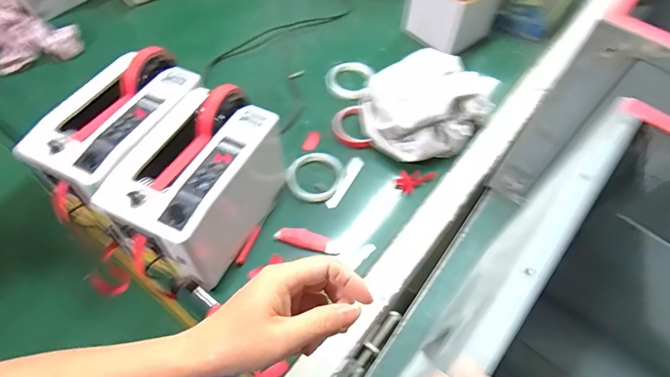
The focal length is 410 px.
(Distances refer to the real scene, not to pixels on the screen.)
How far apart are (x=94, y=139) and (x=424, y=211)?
472 millimetres

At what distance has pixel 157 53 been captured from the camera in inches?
23.31

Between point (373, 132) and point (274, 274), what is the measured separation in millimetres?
465

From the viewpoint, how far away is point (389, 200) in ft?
2.101

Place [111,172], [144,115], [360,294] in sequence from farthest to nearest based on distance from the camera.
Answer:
[144,115] → [111,172] → [360,294]

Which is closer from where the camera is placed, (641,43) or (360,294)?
(360,294)

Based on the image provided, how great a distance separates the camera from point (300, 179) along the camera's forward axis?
2.140 feet

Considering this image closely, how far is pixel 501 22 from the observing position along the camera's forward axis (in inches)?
34.61

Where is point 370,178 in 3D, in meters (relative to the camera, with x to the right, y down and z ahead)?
(0.058, -0.017, 0.663)

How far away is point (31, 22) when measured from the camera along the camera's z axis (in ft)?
2.754

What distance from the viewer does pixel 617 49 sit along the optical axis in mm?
414

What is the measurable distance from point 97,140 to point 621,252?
0.627 m

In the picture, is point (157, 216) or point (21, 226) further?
point (21, 226)

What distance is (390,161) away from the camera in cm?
68.3

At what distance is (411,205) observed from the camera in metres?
0.635

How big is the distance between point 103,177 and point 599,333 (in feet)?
2.118

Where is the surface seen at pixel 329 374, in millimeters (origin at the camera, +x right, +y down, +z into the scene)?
(-6, 227, 493)

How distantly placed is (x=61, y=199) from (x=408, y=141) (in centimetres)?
50.8

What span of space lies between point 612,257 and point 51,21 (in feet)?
3.578

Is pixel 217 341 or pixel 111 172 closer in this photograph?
pixel 217 341

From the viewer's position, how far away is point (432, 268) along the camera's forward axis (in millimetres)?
590

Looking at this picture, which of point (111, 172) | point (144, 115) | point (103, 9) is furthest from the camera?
point (103, 9)

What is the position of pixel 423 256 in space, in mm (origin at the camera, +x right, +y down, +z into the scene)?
(127, 98, 581)
